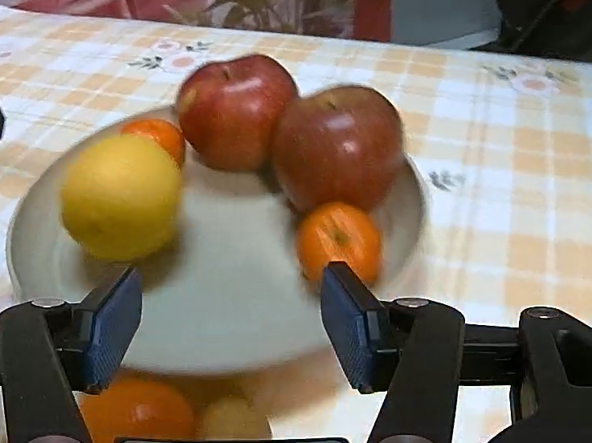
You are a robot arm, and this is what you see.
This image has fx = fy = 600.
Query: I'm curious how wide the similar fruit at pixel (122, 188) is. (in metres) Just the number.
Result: 0.052
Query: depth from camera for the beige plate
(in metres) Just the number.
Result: 0.251
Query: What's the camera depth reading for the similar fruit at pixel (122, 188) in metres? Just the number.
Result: 0.252
